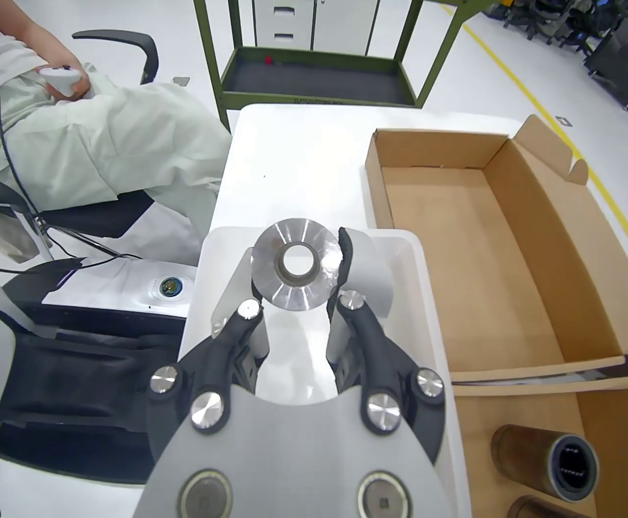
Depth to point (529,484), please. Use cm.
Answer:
16.5 centimetres
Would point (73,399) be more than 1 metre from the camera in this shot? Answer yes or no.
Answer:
no
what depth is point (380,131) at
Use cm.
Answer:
33.4 centimetres
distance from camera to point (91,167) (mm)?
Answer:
377 millimetres
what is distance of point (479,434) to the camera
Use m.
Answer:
0.221 metres
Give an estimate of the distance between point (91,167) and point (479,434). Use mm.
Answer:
645 millimetres
